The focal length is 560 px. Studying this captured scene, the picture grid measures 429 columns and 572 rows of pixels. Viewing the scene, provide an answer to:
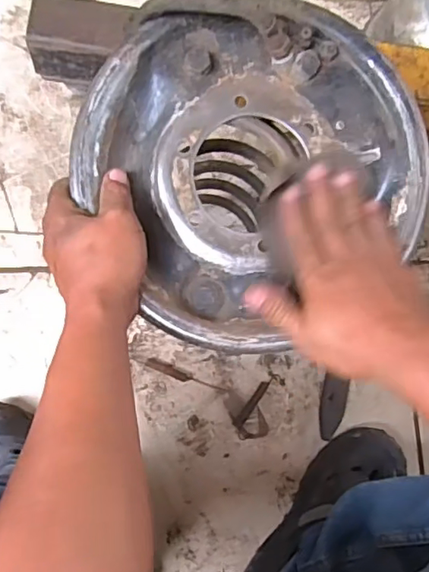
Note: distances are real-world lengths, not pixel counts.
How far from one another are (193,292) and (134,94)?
0.159 metres

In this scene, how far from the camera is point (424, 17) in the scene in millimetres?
719

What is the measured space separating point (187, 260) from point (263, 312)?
81 millimetres

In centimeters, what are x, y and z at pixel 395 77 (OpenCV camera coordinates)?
(13.9, -15.9, 44.8)

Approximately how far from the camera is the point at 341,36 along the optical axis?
452mm

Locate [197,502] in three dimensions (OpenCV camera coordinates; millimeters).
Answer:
(-20, 264, 669)

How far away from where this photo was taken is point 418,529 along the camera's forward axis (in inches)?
18.86

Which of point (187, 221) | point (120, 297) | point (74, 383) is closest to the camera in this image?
point (74, 383)

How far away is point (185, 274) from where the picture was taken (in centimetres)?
45.0

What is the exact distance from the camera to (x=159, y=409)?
69.6 cm

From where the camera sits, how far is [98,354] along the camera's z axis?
0.345m

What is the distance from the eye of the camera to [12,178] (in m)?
0.745

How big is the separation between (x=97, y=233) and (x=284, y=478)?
1.442 feet

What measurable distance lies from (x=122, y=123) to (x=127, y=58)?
46 millimetres

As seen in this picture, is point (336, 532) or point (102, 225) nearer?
point (102, 225)

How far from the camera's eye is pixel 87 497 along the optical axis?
0.274m

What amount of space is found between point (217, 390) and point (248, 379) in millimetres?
42

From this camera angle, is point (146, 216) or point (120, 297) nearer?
point (120, 297)

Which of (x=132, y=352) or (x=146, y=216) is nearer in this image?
(x=146, y=216)

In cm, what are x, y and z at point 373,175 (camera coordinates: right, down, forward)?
(12.5, -8.6, 45.3)

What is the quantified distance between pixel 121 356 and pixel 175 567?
0.407m

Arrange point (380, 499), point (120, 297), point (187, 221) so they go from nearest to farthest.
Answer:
1. point (120, 297)
2. point (187, 221)
3. point (380, 499)

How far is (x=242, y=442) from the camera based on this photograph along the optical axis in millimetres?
692
